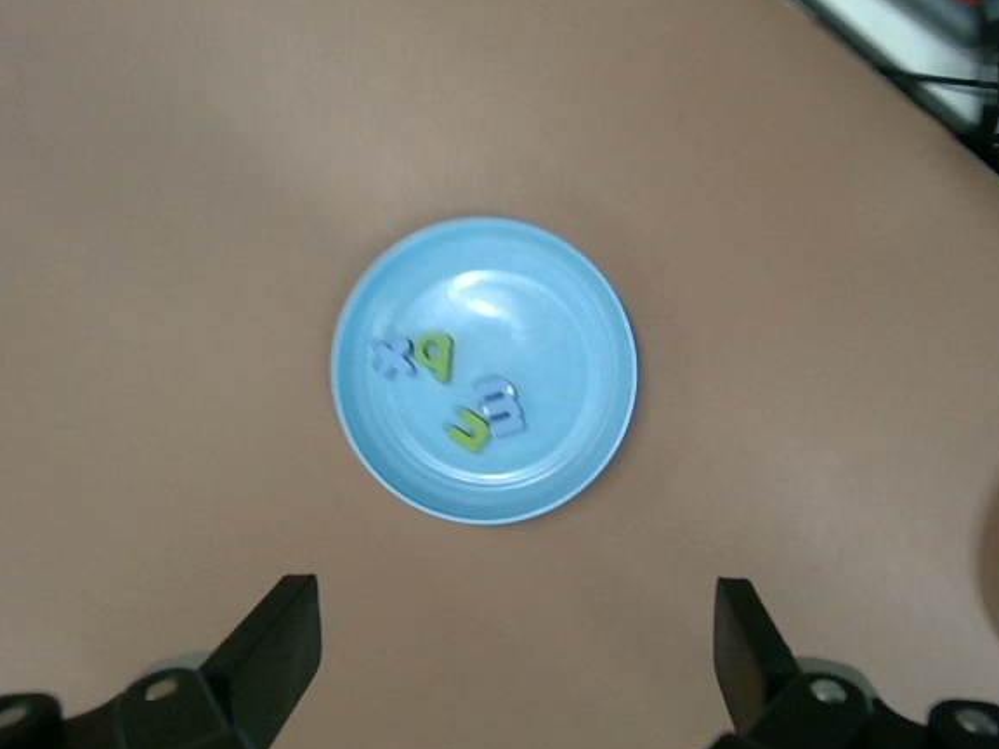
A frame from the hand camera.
jaw tip to the blue plate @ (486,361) distance ... 0.31 metres
